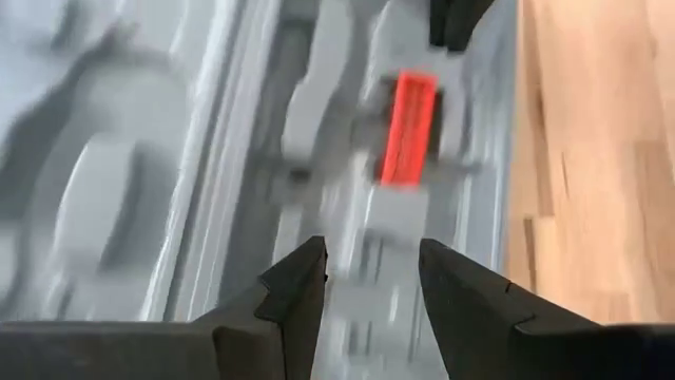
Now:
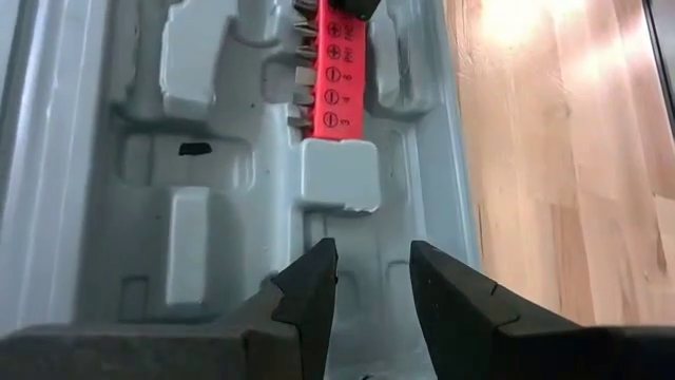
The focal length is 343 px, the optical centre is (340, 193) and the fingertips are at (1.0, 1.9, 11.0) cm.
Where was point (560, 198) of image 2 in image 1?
[645, 132]
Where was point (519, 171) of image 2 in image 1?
[601, 125]
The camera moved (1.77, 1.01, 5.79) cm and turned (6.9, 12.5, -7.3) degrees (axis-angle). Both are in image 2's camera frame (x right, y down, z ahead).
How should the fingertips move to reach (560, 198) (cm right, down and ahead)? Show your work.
In image 1: (645, 132)
Lens distortion: small
Corrected for the turn = (645, 132) rotated by (-6.9, -12.5, 7.3) degrees = (532, 209)
Disparity in x = 532 - 560 = -28 px
Pixels from centre = 532 - 340 = 192 px
Depth = (focal length * move right - pixels from centre * move ahead) / disparity = (343 * 1.77 - 192 * 5.79) / (-28) = (607.11 - 1111.68) / (-28) = -504.57 / (-28) = 18.0 cm
Right of the camera ≈ 11.7 cm
Down from the camera ≈ 0.3 cm
From the fingertips = (right, down, depth) - fingertips = (11.7, 0.3, 18.0) - (1.0, 1.9, 11.0) = (10.7, -1.6, 7.0) cm
Would closing now pinch that exact spot? no
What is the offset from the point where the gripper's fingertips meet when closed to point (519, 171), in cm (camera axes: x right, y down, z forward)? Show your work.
In image 1: (601, 125)
Lens distortion: small, but there's too little parallax to triangulate reliably
Estimated depth ≈ 17.8 cm
Right of the camera = (x - centre x) * depth / focal length = (519 - 340) * 17.8 / 343 = 9.3 cm
Down from the camera = (y - centre y) * depth / focal length = (171 - 193) * 17.8 / 343 = -1.1 cm
From the fingertips = (right, down, depth) - fingertips = (9.3, -1.1, 17.8) - (1.0, 1.9, 11.0) = (8.3, -3.0, 6.8) cm
Would closing now pinch that exact spot? no
